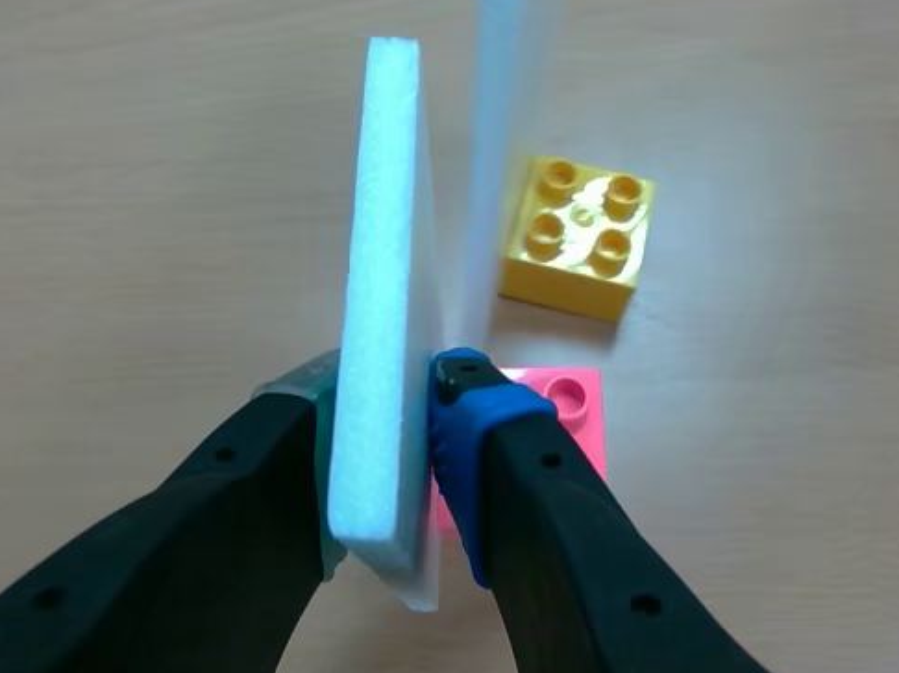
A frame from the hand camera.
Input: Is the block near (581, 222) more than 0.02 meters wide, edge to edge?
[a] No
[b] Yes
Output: [b]
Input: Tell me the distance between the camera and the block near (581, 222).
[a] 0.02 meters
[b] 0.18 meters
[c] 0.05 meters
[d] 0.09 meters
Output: [b]
